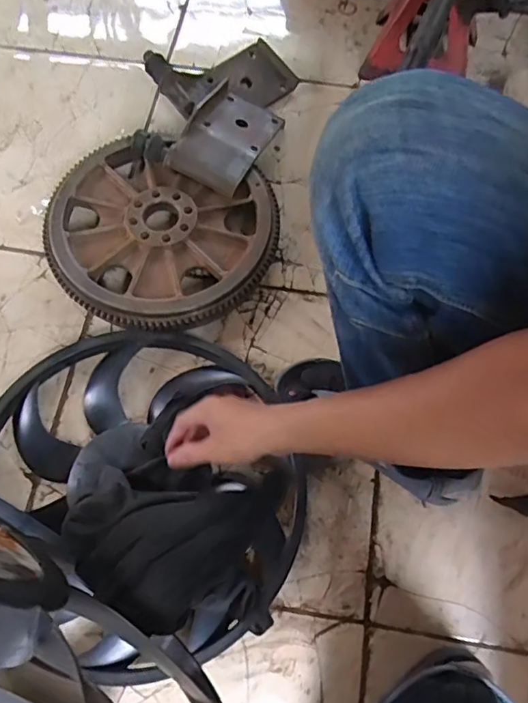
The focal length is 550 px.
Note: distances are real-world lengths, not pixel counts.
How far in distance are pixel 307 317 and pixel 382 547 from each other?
0.306 metres

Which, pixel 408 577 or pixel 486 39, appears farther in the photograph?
pixel 486 39

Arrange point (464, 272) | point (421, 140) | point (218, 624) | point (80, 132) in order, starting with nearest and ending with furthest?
point (421, 140) → point (464, 272) → point (218, 624) → point (80, 132)

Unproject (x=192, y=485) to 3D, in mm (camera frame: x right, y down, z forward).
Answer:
(-79, 149, 600)

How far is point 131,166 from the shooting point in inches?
33.04

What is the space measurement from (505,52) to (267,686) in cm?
102.6

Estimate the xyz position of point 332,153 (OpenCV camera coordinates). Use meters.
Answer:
(0.038, -0.112, 0.315)

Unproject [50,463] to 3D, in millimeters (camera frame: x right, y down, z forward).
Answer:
(-258, 136, 645)

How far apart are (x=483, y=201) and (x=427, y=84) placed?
2.65 inches

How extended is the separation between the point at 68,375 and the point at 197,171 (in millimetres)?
333

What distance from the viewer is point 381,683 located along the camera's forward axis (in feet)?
1.895

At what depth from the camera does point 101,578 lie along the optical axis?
1.601ft

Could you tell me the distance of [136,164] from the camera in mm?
837

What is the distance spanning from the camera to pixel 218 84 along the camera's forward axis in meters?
0.841

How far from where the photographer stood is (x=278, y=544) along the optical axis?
0.610 metres

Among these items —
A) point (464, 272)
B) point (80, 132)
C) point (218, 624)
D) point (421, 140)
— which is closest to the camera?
point (421, 140)

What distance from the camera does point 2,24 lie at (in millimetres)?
944

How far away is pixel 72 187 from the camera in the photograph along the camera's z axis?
2.479 feet

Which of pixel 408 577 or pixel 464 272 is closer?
pixel 464 272

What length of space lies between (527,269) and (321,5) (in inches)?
34.31

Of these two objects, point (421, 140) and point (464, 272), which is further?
point (464, 272)

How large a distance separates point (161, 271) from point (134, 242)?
5.5 centimetres

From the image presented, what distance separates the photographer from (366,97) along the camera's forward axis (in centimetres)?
30.6
